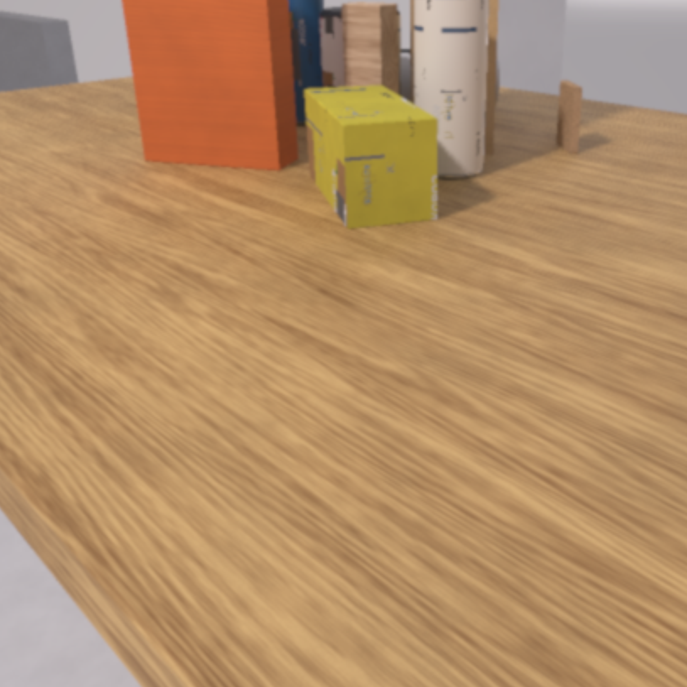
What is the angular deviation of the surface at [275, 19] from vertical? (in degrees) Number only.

1

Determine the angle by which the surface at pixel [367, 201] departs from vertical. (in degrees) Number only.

0

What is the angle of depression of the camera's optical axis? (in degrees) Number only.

28

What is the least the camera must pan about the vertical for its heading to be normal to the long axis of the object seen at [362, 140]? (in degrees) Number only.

77

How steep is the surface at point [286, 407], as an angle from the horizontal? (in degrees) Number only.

0

